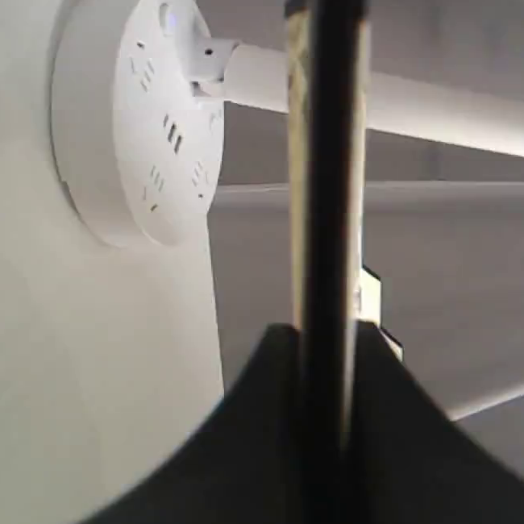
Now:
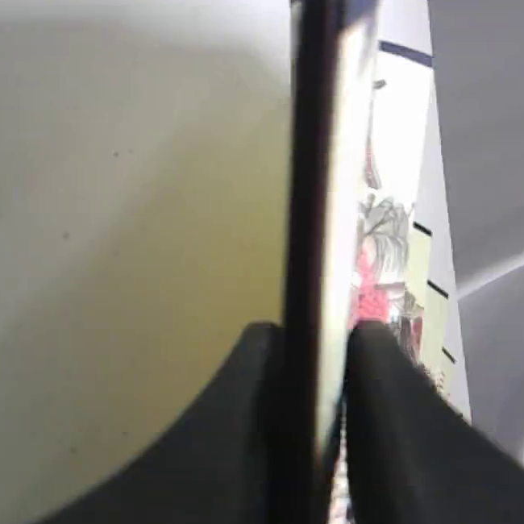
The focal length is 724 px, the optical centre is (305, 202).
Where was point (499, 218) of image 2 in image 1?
hidden
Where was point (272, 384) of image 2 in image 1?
on the gripper
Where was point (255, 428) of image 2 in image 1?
on the gripper
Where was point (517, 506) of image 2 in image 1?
on the gripper
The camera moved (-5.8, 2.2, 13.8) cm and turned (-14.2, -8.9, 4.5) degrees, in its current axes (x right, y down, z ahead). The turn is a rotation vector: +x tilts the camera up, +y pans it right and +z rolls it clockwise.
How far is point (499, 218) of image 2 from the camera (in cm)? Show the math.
Match in image 1: hidden, so can't triangulate
Depth ≈ 128.8 cm
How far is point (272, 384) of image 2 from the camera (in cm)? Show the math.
Match in image 1: it moves with the camera, so can't triangulate
Depth ≈ 9.6 cm
